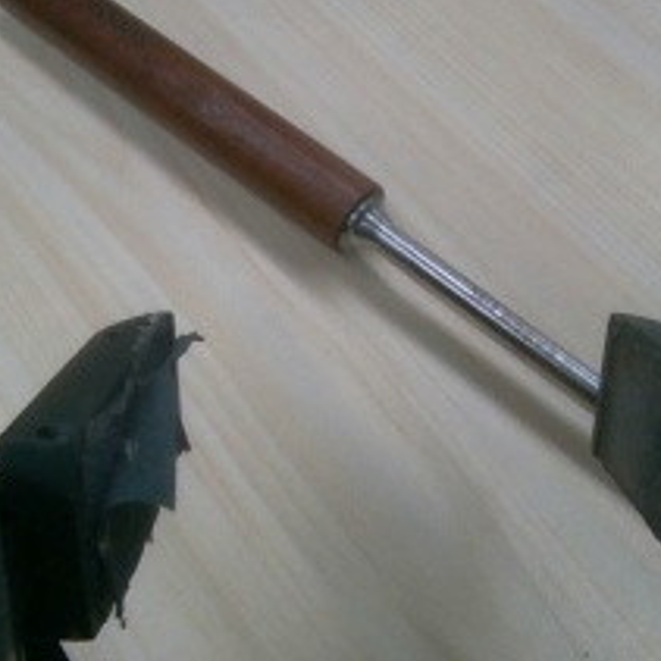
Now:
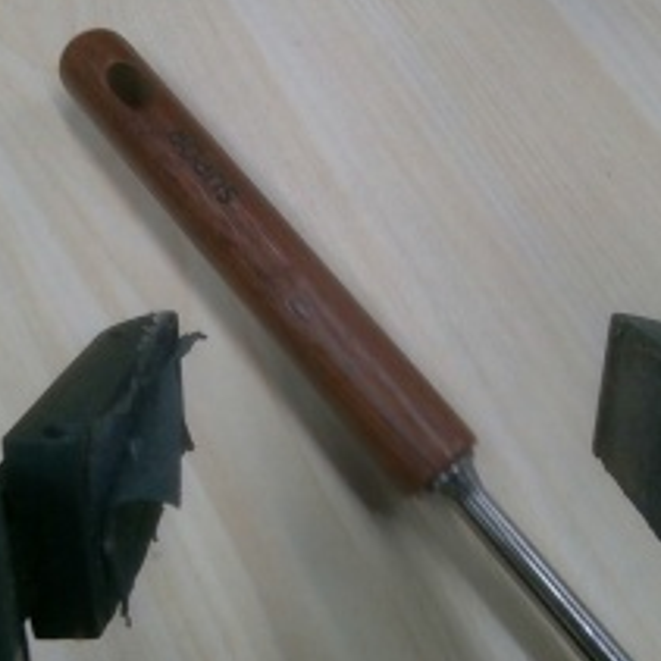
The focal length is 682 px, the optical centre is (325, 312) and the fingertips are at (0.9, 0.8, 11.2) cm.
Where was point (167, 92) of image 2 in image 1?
out of view
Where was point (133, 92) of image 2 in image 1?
out of view
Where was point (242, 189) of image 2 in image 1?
[155, 35]
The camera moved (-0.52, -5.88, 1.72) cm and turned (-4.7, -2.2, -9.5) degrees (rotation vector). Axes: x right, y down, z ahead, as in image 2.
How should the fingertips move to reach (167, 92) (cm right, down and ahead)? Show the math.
In image 1: out of view, so can't triangulate
Estimated depth: about 15.0 cm
Right of the camera = (x - centre x) * depth / focal length = (167 - 325) * 15.0 / 682 = -3.5 cm
Down from the camera = (y - centre y) * depth / focal length = (92 - 312) * 15.0 / 682 = -4.8 cm
Offset = (right, down, depth) - fingertips = (-3.5, -4.8, 15.0) - (0.9, 0.8, 11.2) = (-4.4, -5.6, 3.8) cm
Between the fingers? no
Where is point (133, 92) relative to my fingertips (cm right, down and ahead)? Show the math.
In image 1: out of view, so can't triangulate
Estimated depth: about 14.7 cm
Right of the camera = (x - centre x) * depth / focal length = (133 - 325) * 14.7 / 682 = -4.1 cm
Down from the camera = (y - centre y) * depth / focal length = (92 - 312) * 14.7 / 682 = -4.7 cm
Offset = (right, down, depth) - fingertips = (-4.1, -4.7, 14.7) - (0.9, 0.8, 11.2) = (-5.0, -5.5, 3.5) cm
Between the fingers? no
